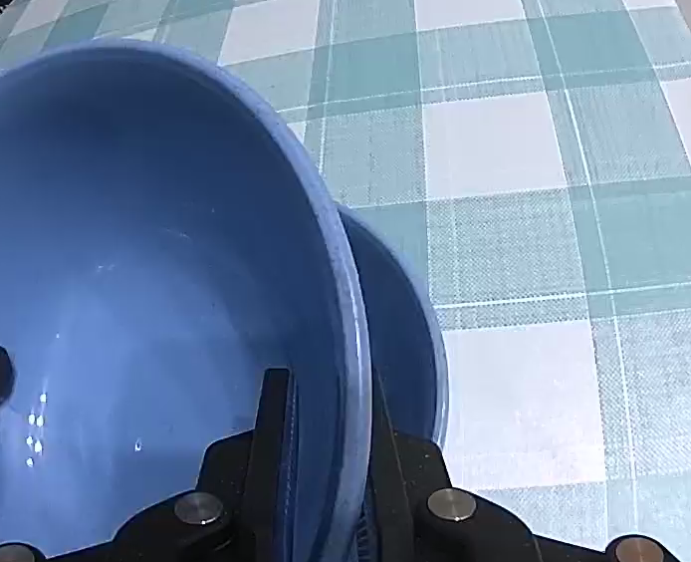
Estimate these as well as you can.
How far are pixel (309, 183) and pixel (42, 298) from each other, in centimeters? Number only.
12.2
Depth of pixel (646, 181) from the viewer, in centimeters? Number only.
29.7
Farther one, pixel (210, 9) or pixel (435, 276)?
pixel (210, 9)
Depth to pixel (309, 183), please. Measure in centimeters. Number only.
10.9
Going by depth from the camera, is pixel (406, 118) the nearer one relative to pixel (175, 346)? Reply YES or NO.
NO
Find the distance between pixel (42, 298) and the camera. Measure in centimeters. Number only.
18.4
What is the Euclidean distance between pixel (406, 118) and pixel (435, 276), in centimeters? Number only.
11.1
